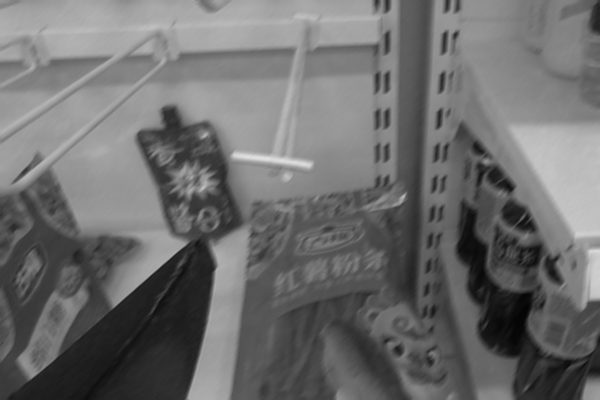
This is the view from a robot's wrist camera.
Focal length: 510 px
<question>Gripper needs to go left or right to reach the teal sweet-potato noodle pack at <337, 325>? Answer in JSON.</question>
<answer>{"result": "left"}</answer>
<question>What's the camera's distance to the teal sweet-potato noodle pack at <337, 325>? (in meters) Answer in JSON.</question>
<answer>{"result_m": 0.456}</answer>
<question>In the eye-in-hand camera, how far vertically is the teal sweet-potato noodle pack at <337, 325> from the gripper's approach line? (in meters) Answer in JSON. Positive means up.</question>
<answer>{"up_m": -0.299}</answer>
